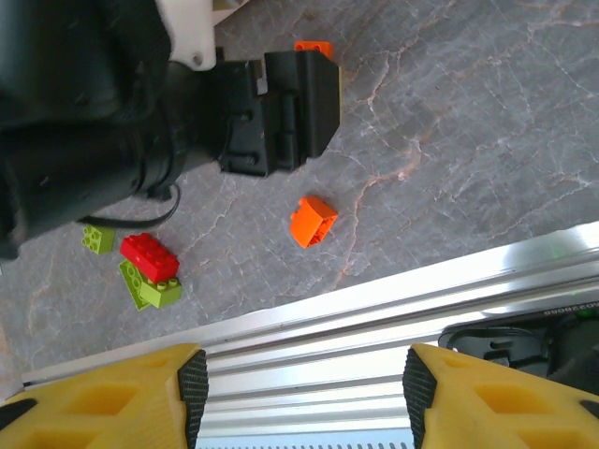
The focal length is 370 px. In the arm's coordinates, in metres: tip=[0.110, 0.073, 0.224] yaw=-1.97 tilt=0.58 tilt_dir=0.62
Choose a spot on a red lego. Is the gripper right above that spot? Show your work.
Red lego: at (142, 250)
Where the gripper would land: (441, 226)
Gap right in the image: about -0.310 m
Gap up in the image: about -0.047 m
Image right, in the arm's axes = (cos(yaw), sin(yaw)) = (cos(-1.97), sin(-1.97)) = (-0.389, -0.921)
Image up, in the arm's axes = (-sin(yaw), cos(yaw)) = (0.921, -0.389)
Move = gap right * image right + gap up * image up = -0.310 * (-0.389, -0.921) + (-0.047) * (0.921, -0.389) = (0.077, 0.304) m
New position = tip + move = (0.110, 0.073) + (0.077, 0.304) = (0.187, 0.377) m
Distance to move = sqrt(0.077^2 + 0.304^2) = 0.314 m
Lined up (within 0.02 m)? 0.314 >= 0.02, so no
